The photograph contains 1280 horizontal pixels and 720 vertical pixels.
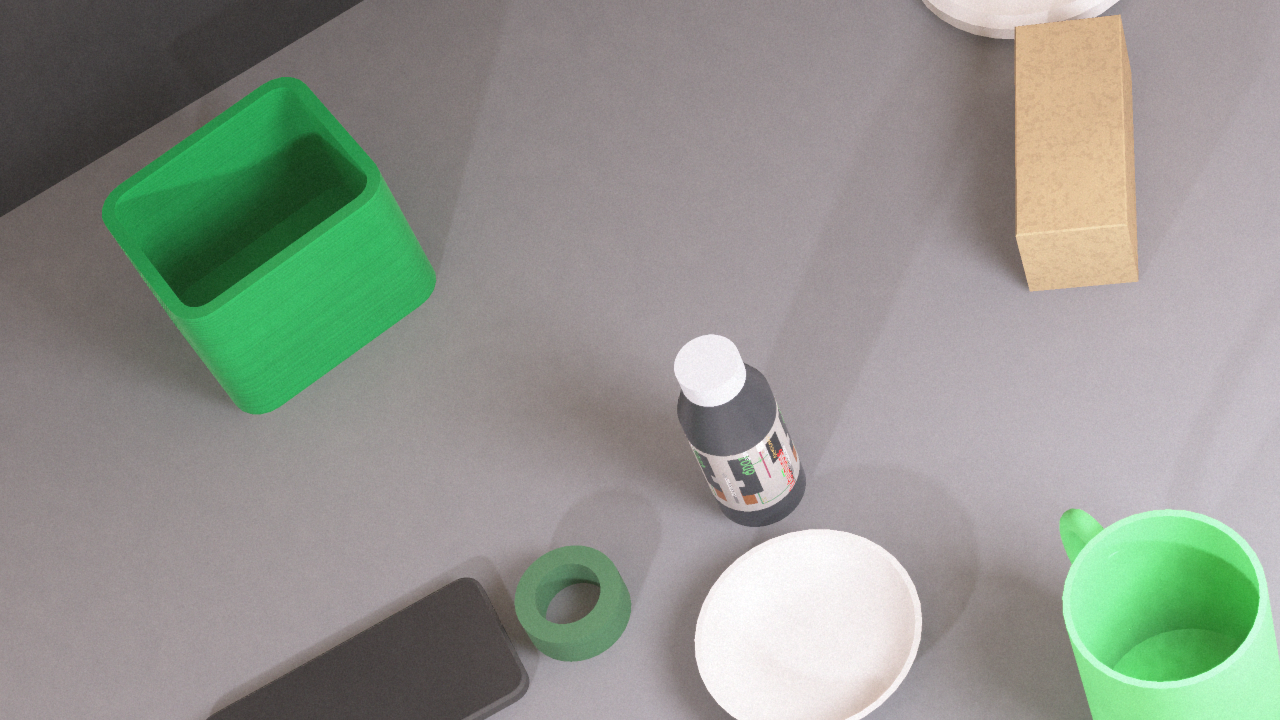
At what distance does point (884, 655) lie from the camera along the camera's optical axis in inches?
50.58

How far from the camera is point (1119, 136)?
1356mm

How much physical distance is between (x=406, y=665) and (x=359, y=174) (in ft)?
0.85

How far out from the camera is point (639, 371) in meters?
1.41

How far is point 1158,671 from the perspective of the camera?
1247mm

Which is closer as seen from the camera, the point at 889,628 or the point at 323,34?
the point at 889,628

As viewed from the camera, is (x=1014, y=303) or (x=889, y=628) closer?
(x=889, y=628)

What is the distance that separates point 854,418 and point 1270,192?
0.752 ft

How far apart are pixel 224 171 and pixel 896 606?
1.425 ft

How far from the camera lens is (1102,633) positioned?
1.23m

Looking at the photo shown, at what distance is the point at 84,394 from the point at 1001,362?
0.48 metres

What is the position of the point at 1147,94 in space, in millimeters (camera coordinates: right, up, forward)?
(254, 133, 1426)

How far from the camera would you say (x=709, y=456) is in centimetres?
129.8

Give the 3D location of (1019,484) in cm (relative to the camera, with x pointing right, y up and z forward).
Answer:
(17.6, -5.8, 132.2)

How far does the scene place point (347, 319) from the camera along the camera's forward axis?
1446 mm

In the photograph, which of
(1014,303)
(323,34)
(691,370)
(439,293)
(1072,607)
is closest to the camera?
(1072,607)

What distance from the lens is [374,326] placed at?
146.1 cm
